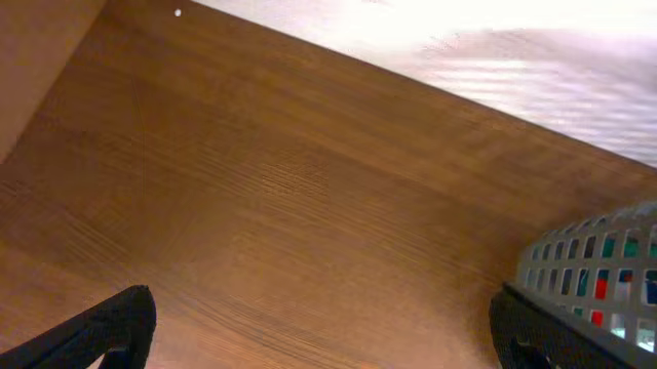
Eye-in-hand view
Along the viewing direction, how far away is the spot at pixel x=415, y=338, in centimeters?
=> Close to 41.9 centimeters.
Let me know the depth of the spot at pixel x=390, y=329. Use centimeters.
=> Depth: 42.1 centimeters.
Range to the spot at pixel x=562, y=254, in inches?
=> I'd say 13.6 inches.
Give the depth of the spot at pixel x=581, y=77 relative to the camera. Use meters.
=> It's roughly 0.373 meters from the lens.
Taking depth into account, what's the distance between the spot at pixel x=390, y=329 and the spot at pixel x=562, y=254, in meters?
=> They're about 0.213 meters apart.
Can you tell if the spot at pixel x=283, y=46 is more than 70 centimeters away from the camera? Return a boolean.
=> False
